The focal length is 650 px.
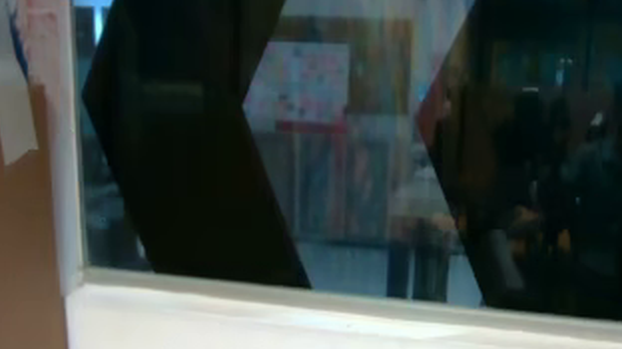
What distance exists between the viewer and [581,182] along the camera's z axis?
2.113 ft

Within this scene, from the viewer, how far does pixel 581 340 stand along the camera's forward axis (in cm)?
64.5

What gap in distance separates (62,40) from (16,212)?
206 millimetres

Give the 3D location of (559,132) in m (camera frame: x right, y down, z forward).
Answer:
(0.257, -0.044, 0.647)

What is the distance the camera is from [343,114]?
727mm

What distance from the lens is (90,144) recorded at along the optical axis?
84.3cm

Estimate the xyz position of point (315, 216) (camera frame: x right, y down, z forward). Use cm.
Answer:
(0.8, 4.9, 75.3)

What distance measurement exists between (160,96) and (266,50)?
0.143 m

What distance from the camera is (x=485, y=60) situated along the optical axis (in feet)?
2.186

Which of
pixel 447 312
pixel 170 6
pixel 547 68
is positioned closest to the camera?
pixel 547 68

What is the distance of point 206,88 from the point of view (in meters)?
0.782

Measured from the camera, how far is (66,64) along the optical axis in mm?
822

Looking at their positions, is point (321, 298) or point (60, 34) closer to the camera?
point (321, 298)

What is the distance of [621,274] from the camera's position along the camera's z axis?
0.639 m

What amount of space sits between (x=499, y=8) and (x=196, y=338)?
1.666 feet

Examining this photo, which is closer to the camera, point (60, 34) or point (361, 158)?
point (361, 158)

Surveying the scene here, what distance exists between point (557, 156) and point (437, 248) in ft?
0.536

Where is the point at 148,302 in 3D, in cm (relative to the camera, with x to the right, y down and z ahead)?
(-19.1, 15.5, 80.5)

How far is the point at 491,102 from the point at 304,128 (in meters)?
0.211

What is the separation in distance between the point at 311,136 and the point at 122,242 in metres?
0.286

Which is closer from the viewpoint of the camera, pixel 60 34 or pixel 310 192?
pixel 310 192

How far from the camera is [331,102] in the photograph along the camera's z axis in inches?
28.76

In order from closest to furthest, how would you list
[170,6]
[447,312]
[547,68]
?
[547,68] → [447,312] → [170,6]
